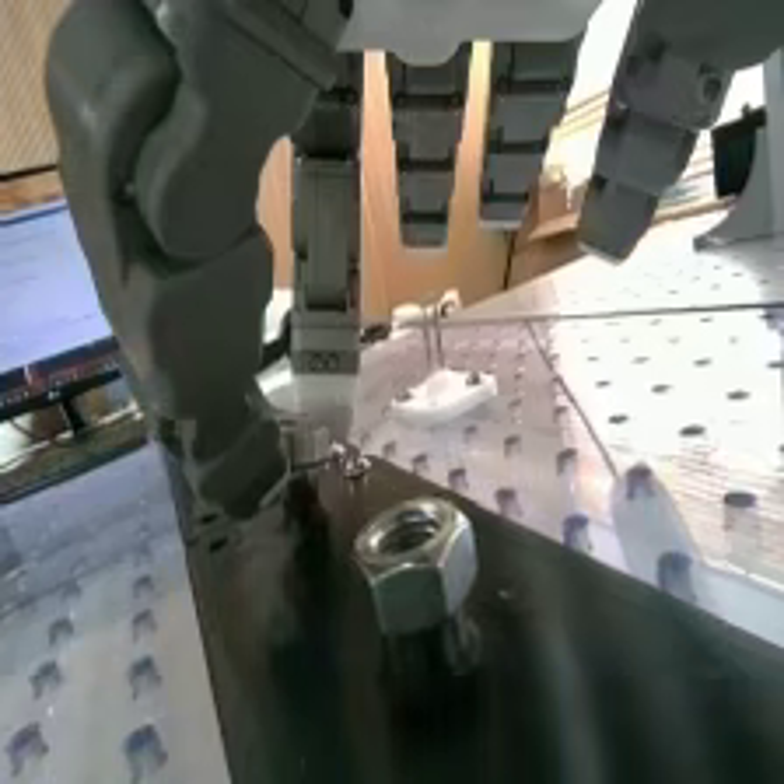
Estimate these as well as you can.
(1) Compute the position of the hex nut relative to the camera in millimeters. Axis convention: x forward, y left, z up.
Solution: [72, -3, -20]
